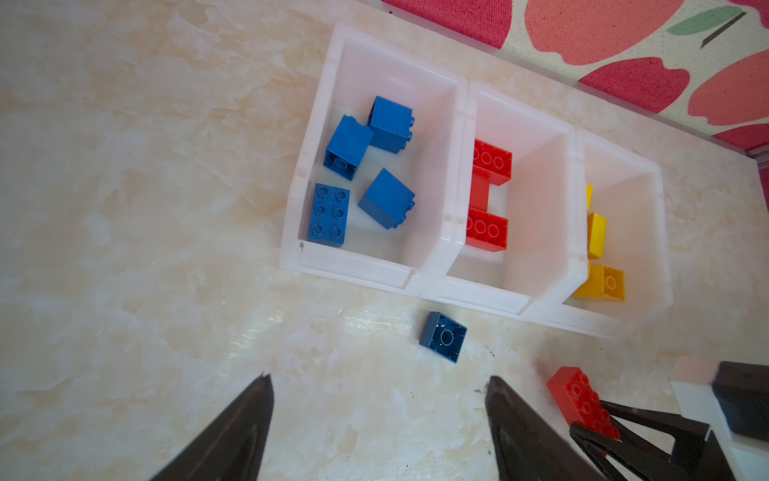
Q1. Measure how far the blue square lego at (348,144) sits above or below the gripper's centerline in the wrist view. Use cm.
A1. 4.8cm up

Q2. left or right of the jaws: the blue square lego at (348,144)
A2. left

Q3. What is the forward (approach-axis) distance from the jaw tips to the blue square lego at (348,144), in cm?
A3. 18.7cm

